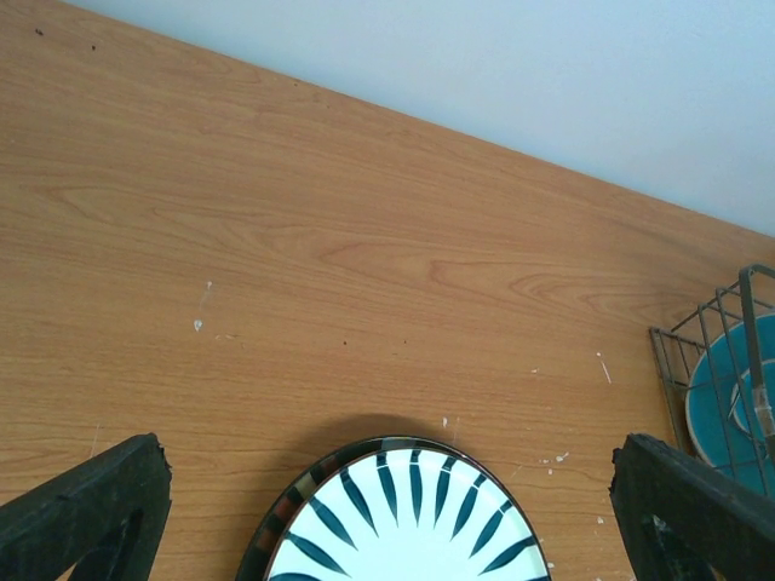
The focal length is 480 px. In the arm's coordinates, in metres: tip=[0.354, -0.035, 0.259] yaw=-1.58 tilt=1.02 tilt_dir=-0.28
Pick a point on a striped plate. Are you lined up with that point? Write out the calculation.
Striped plate: at (418, 513)
Spot straight below the gripper: (230, 531)
Error right in the picture ≈ 0.119 m
Error up in the picture ≈ 0.014 m
Picture right, in the arm's axes = (cos(yaw), sin(yaw)) = (cos(-1.58), sin(-1.58)) = (-0.009, -1.000)
Picture up, in the arm's axes = (-sin(yaw), cos(yaw)) = (1.000, -0.009)
Move = error right · picture right + error up · picture up = 0.119 · (-0.009, -1.000) + 0.014 · (1.000, -0.009) = (0.013, -0.119) m
Target = tip + move = (0.354, -0.035) + (0.013, -0.119) = (0.367, -0.154) m
Distance to move = √(0.013² + (-0.119)²) = 0.120 m
Lined up (within 0.02 m)? 0.120 ≥ 0.02, so no
